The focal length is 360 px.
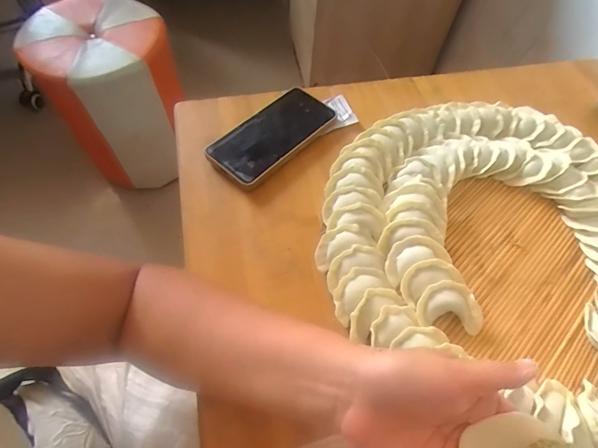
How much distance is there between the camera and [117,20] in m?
0.889

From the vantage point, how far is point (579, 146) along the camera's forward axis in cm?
43.8

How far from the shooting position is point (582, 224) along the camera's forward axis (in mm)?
394

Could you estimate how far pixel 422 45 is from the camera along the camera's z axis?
1.137 metres

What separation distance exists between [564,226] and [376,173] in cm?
22.0

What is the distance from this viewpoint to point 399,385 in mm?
203

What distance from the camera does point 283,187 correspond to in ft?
1.390

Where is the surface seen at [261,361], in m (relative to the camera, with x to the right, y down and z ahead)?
(-0.025, 0.093, 0.248)

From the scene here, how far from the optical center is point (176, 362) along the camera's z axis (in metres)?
0.287

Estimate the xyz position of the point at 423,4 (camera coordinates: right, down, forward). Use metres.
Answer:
(0.359, -0.632, 1.032)

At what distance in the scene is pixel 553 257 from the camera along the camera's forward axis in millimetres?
377

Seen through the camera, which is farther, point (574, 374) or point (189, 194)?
point (189, 194)

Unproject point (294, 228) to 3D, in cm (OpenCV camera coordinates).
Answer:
(-0.5, 0.5, 39.8)

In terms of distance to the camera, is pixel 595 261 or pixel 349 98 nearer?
pixel 595 261

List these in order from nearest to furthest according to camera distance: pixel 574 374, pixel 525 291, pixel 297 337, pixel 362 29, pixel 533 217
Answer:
pixel 297 337 → pixel 574 374 → pixel 525 291 → pixel 533 217 → pixel 362 29

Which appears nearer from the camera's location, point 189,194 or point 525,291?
point 525,291

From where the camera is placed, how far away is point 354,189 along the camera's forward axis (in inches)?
15.43

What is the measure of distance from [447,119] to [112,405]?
1.675 ft

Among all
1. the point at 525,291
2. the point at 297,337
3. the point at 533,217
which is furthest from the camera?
the point at 533,217

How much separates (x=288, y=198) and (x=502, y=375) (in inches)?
10.81

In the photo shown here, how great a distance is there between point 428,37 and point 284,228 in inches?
40.35

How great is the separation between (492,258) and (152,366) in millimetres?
340

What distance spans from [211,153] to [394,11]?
34.46 inches
